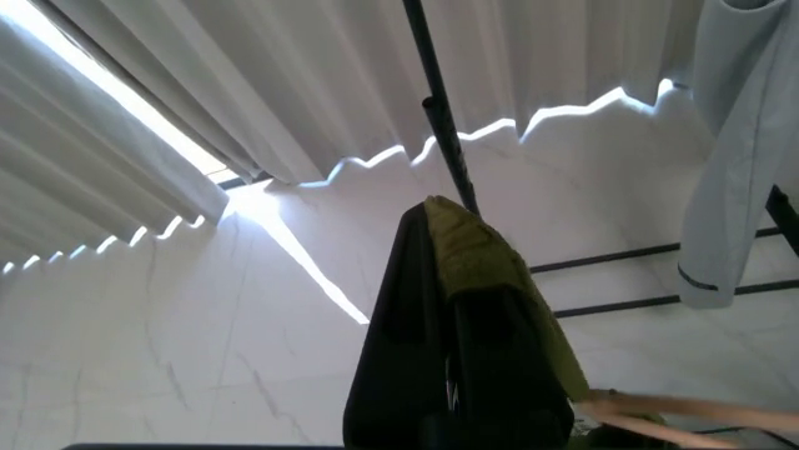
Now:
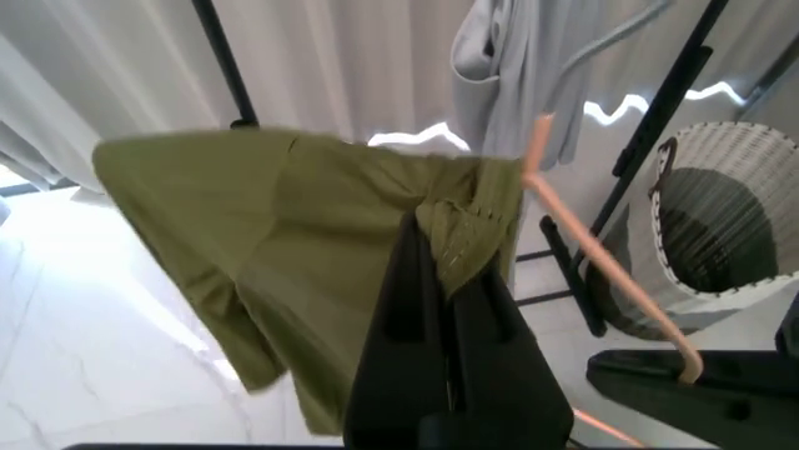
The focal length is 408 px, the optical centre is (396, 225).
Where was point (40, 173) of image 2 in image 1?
[246, 168]
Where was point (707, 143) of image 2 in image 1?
out of view
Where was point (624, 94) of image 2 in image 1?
out of view
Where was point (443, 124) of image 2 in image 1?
[619, 89]
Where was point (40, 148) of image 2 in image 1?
[246, 147]
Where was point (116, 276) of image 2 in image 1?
[304, 255]
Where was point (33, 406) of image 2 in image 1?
[252, 359]
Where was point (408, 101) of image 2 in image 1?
[579, 67]
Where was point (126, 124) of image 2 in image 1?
[308, 120]
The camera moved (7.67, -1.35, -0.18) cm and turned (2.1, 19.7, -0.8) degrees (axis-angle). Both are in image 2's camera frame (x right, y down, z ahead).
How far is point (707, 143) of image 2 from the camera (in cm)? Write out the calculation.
In image 1: out of view, so can't triangulate
Depth by eye ~ 100.8 cm
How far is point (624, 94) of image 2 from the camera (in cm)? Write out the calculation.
In image 1: out of view, so can't triangulate
Depth by eye ~ 168.0 cm
